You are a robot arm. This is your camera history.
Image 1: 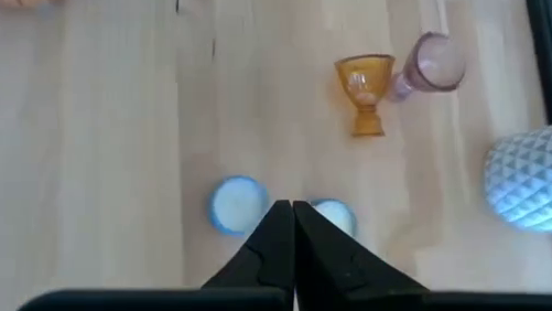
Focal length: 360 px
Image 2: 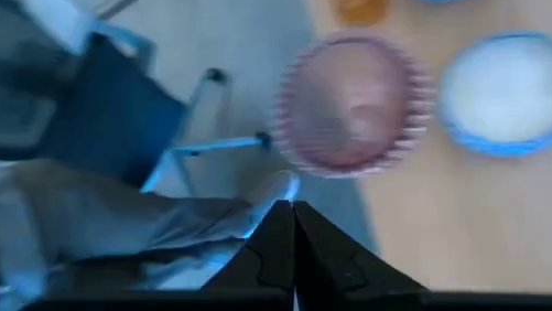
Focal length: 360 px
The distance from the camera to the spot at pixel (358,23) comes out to 0.25 m.
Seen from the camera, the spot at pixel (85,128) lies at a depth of 1.10 m.
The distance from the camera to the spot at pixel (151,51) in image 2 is 1.10 m.
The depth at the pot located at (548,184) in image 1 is 0.40 m.
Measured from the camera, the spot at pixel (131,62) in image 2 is 1.06 m away.
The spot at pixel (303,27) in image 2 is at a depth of 1.41 m.
